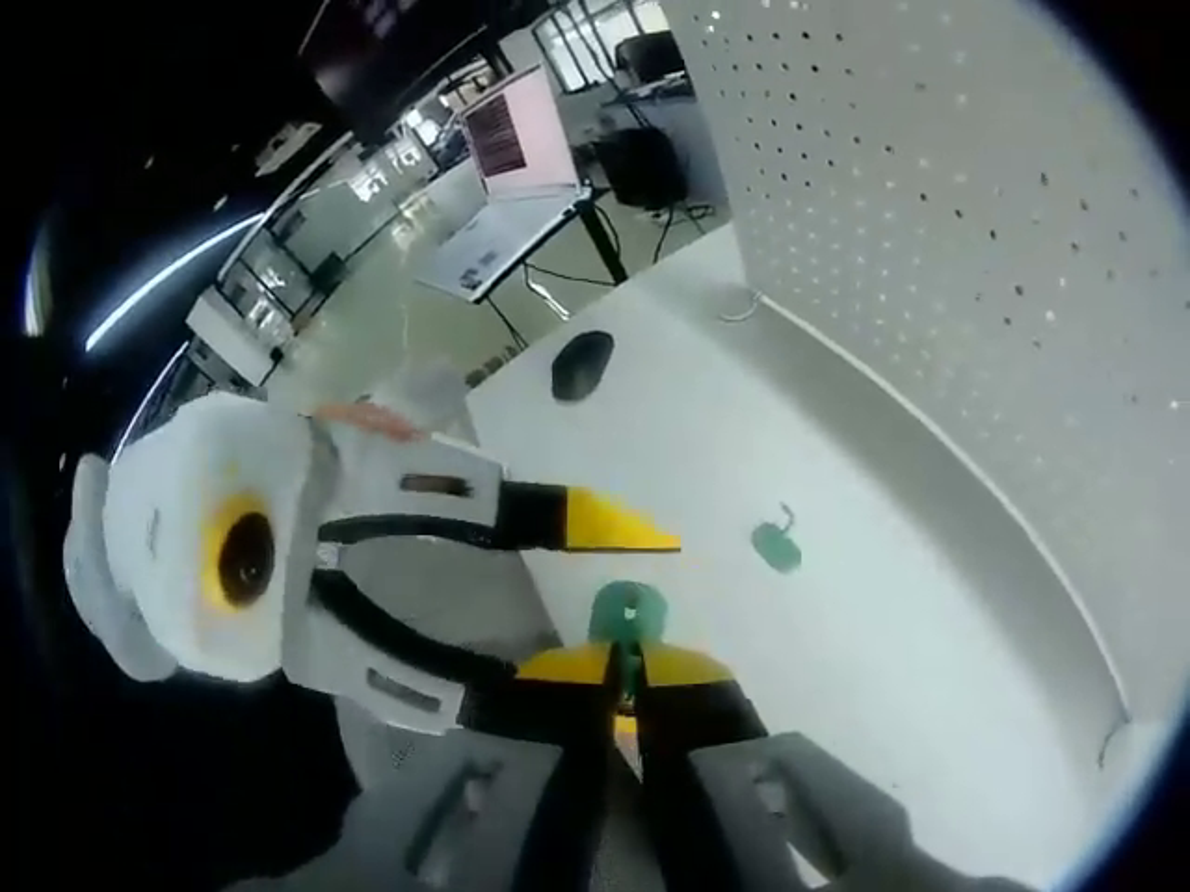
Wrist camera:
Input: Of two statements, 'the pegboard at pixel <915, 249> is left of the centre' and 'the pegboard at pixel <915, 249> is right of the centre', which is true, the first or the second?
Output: The second.
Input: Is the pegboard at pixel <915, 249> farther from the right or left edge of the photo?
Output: Left.
